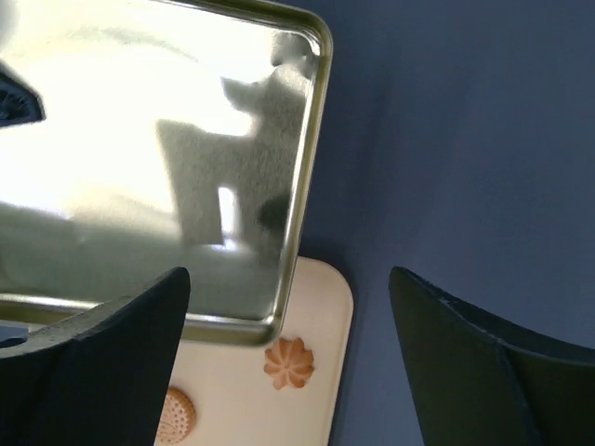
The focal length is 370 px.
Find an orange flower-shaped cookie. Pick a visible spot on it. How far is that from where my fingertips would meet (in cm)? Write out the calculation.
Where the fingertips would meet: pixel (288, 275), depth ≈ 14.9 cm
Orange flower-shaped cookie: pixel (288, 358), depth ≈ 29.6 cm
Forward = object depth − fingertip depth = 29.6 − 14.9 = 14.7 cm
Right of the fingertips ≈ -0.3 cm
Down from the fingertips ≈ 8.8 cm
Distance = √(forward² + right² + down²) = √(14.7² + (-0.3)² + 8.8²) = 17.1 cm
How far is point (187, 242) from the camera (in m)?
0.20
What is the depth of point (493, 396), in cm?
7.2
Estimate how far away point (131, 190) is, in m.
0.19
